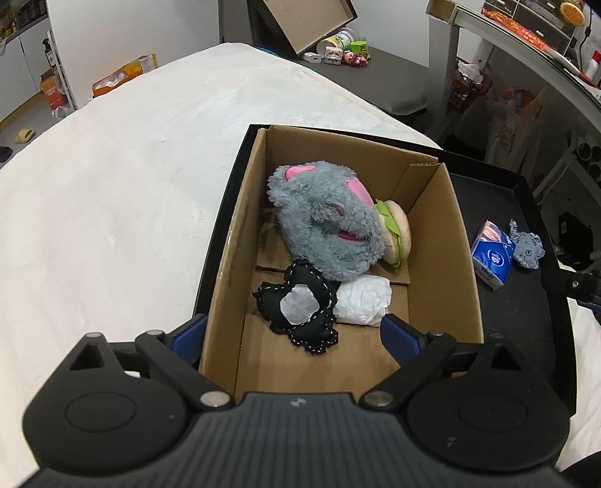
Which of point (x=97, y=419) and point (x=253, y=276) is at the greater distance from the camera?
Point (x=253, y=276).
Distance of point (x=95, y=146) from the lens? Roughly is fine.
Approximately 13 inches.
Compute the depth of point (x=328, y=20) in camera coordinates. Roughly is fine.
Approximately 23 inches.
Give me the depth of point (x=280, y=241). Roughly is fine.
Approximately 10 inches.
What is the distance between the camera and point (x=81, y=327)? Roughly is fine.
Approximately 8 inches.
